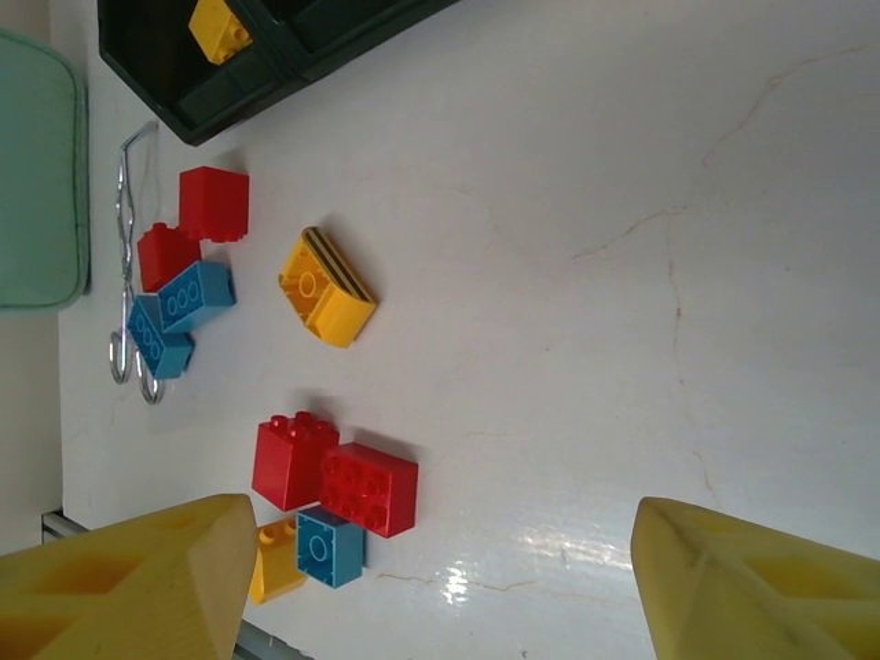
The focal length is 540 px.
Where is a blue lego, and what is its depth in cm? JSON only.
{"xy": [327, 539], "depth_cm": 27.2}
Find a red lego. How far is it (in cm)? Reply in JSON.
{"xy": [371, 484], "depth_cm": 25.2}
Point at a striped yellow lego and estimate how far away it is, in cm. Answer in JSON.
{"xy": [332, 301], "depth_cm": 26.8}
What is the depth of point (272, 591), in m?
0.298
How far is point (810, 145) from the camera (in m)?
0.159
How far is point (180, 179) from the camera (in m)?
0.346
